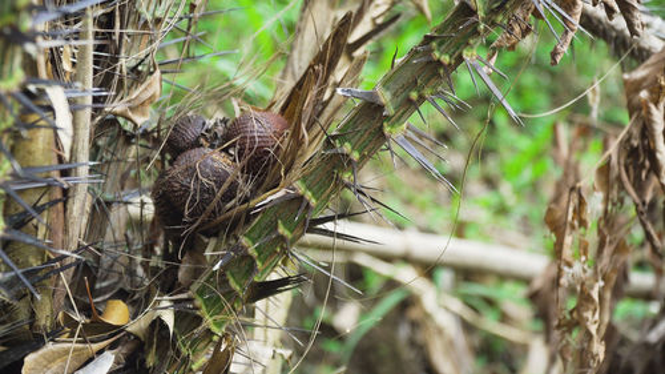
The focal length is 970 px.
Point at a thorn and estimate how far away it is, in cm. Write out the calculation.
Position in the image: (362, 95)
Opposite edges: (335, 89), (385, 103)
Apparent size = √((385 - 335)² + (103 - 89)²) = 52 px
Physical size ≈ 3.5 cm
Distance = focal length · physical size / apparent size = 970 · 3.5 / 52 = 65.3 cm
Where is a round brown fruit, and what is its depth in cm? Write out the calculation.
Position in the image: (196, 185)
Opposite edges: (156, 210), (233, 164)
Apparent size = √((233 - 156)² + (210 - 164)²) = 90 px
Physical size ≈ 6.6 cm
Distance = focal length · physical size / apparent size = 970 · 6.6 / 90 = 71.1 cm
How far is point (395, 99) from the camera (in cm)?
66.0
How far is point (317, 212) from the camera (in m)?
0.689
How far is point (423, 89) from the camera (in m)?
0.658
